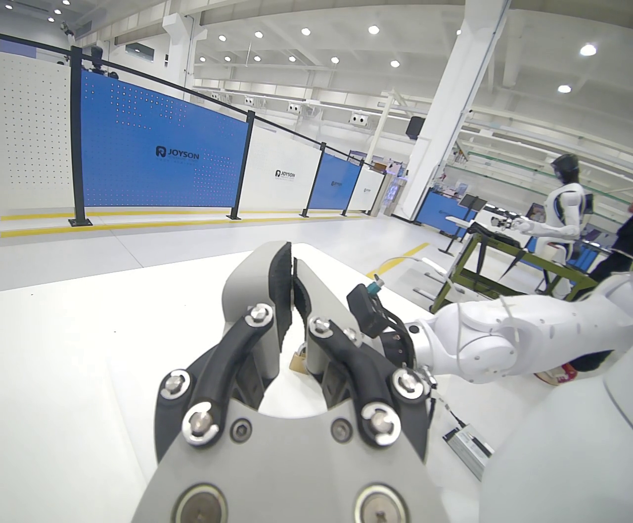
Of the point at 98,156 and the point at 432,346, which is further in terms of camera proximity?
the point at 98,156

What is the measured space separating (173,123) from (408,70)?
23.220 feet

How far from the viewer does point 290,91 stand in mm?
7177

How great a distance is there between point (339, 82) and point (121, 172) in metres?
7.404

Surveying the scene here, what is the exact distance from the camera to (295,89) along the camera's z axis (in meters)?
7.117

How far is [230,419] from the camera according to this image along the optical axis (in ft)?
0.228

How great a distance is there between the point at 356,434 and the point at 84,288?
1.737 ft

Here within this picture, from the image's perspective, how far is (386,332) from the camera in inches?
14.88

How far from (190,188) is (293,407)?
2.551 metres

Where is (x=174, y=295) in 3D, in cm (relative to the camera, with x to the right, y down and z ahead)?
(-24.9, 6.3, 46.8)

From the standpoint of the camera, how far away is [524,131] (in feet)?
18.036

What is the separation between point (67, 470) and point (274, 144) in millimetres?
3202

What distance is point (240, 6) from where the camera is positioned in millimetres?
5443

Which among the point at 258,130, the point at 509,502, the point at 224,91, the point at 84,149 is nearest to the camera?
the point at 509,502

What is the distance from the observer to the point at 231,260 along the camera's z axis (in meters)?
0.656

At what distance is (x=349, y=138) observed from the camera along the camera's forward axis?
7182 mm

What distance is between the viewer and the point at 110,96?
5.192 feet

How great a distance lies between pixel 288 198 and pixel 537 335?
353.2 centimetres

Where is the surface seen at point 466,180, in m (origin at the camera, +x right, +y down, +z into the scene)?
(4.854, -2.442, 6.664)

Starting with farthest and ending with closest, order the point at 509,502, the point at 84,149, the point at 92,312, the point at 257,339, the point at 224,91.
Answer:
the point at 224,91, the point at 84,149, the point at 92,312, the point at 509,502, the point at 257,339

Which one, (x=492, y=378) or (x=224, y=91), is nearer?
(x=492, y=378)

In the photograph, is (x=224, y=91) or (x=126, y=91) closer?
(x=126, y=91)

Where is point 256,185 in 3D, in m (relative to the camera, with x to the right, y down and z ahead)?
(-0.553, -1.023, 3.070)
